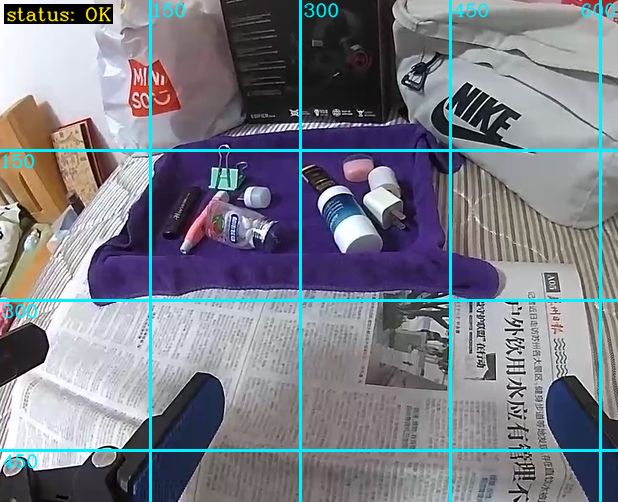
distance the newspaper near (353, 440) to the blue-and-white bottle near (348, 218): 18 centimeters
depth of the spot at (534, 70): 29 centimeters
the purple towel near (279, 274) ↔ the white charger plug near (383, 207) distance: 11 centimeters
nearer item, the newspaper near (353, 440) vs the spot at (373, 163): the newspaper near (353, 440)
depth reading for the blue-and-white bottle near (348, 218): 32 centimeters
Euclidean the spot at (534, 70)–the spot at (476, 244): 19 centimeters
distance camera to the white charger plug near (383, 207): 34 centimeters
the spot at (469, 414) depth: 22 centimeters
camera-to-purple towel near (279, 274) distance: 32 centimeters
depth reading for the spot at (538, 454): 19 centimeters
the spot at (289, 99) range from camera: 51 centimeters
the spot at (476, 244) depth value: 33 centimeters
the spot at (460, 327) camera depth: 27 centimeters
